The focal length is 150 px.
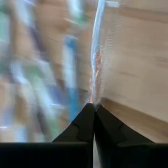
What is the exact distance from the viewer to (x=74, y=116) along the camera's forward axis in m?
0.187

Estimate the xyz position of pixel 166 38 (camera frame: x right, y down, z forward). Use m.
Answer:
(0.079, -0.044, 0.146)

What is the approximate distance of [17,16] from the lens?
9.47 inches

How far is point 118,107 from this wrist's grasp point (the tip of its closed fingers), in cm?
6.3

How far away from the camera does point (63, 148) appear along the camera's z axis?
34 mm

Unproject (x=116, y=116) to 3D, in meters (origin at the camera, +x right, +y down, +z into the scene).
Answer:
(0.036, 0.036, 0.166)

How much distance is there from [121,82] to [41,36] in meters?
0.131

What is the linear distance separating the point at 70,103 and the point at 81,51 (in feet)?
0.217

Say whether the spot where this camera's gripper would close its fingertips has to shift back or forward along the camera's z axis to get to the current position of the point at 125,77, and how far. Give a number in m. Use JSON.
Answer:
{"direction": "forward", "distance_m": 0.053}

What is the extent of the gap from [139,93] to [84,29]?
100 millimetres

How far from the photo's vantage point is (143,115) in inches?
6.04

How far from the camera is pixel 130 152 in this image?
0.156ft

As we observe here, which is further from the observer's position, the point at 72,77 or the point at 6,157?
the point at 72,77

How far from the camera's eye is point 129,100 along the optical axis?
0.525ft

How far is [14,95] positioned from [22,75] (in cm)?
3.6

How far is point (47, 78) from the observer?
0.680ft

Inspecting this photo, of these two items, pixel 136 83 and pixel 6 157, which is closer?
pixel 6 157

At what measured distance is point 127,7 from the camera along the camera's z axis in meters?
0.163

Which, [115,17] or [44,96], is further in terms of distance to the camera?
[44,96]

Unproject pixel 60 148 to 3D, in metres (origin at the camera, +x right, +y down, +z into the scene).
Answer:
(-0.005, 0.015, 0.034)

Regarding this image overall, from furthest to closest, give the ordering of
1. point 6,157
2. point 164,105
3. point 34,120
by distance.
point 34,120 > point 164,105 > point 6,157

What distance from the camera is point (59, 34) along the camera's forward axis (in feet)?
0.663

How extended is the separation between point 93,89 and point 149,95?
6.0 cm

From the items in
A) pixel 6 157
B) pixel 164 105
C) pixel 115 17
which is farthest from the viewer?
pixel 115 17

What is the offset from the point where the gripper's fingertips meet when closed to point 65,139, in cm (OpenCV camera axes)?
(-1.6, 0.2, -5.1)

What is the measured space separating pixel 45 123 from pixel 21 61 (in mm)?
102

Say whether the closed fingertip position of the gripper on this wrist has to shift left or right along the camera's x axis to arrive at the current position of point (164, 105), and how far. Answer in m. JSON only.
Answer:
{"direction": "right", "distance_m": 0.069}
